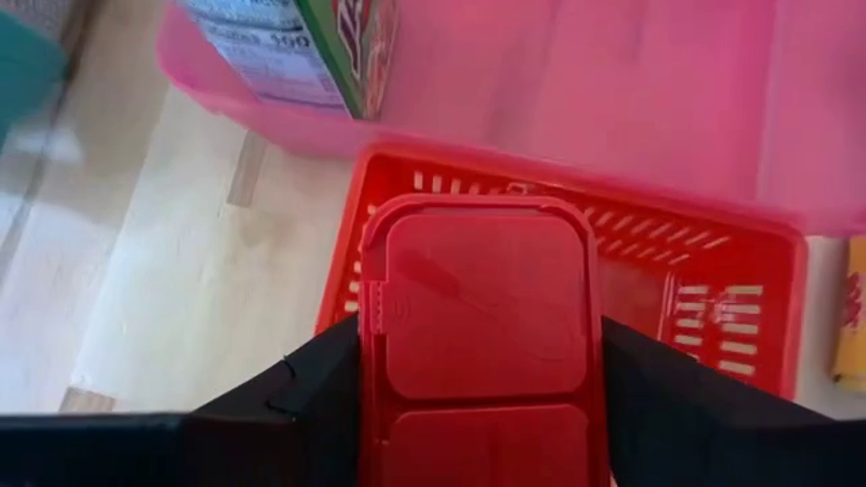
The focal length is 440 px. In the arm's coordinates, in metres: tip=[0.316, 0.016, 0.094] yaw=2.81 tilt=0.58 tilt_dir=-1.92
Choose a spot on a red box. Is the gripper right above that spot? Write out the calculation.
Red box: at (481, 310)
Going straight down, the gripper lands at: (477, 324)
Error right in the picture ≈ -0.002 m
Error up in the picture ≈ 0.000 m
Picture right, in the arm's axes = (cos(yaw), sin(yaw)) = (cos(2.81), sin(2.81)) = (-0.946, 0.326)
Picture up, in the arm's axes = (-sin(yaw), cos(yaw)) = (-0.326, -0.946)
Move = error right * picture right + error up * picture up = -0.002 * (-0.946, 0.326) + 0.000 * (-0.326, -0.946) = (0.002, -0.001) m
Goal = tip + move = (0.316, 0.016) + (0.002, -0.001) = (0.318, 0.015) m
Length of the move = sqrt(0.002^2 + (-0.001)^2) = 0.002 m
Lined up (within 0.02 m)? 0.002 < 0.02, so yes
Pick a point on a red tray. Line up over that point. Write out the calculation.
Red tray: at (704, 291)
Going straight down, the gripper lands at: (477, 324)
Error right in the picture ≈ 0.094 m
Error up in the picture ≈ 0.015 m
Picture right, in the arm's axes = (cos(yaw), sin(yaw)) = (cos(2.81), sin(2.81)) = (-0.946, 0.326)
Picture up, in the arm's axes = (-sin(yaw), cos(yaw)) = (-0.326, -0.946)
Move = error right * picture right + error up * picture up = 0.094 * (-0.946, 0.326) + 0.015 * (-0.326, -0.946) = (-0.094, 0.016) m
Goal = tip + move = (0.316, 0.016) + (-0.094, 0.016) = (0.222, 0.032) m
Length of the move = sqrt((-0.094)^2 + 0.016^2) = 0.095 m
Lined up before moving (within 0.02 m)? 0.095 >= 0.02, so no
